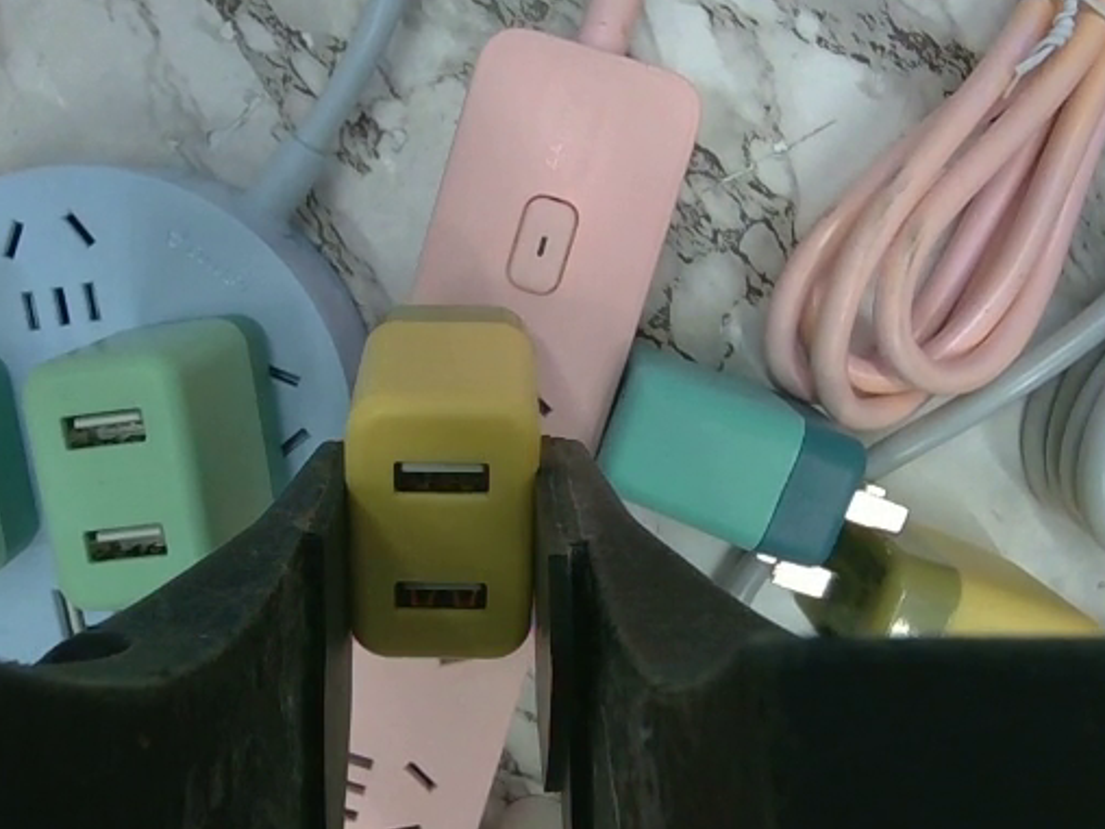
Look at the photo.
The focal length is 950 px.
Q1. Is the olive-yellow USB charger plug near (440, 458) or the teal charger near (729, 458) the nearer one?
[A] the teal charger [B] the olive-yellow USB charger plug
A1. B

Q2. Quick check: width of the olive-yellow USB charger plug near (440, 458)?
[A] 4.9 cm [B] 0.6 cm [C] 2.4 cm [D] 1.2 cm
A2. C

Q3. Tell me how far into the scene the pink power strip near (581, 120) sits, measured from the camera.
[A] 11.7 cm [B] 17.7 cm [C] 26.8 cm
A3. B

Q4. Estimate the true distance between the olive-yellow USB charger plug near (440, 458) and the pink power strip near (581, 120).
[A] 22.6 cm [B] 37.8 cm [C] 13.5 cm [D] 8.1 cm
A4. D

